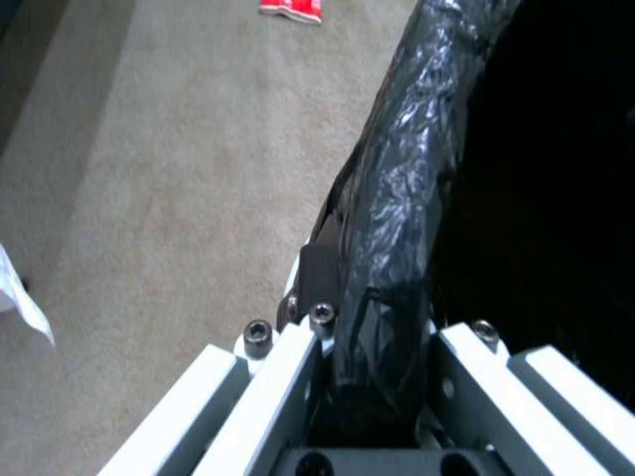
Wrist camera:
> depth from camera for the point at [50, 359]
Approx. 43.6 centimetres.
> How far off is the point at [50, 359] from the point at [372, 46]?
Approx. 81.5 centimetres.
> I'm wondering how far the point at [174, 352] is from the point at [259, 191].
Approx. 25.3 centimetres.
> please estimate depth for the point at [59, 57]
Approx. 68.5 centimetres.
